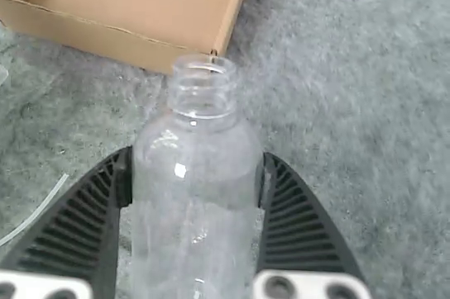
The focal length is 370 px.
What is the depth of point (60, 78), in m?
0.258
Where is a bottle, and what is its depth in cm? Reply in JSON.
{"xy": [198, 154], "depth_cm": 12.2}
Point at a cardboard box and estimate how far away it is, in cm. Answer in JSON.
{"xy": [149, 11], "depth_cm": 27.6}
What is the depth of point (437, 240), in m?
0.225
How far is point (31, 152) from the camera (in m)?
0.242
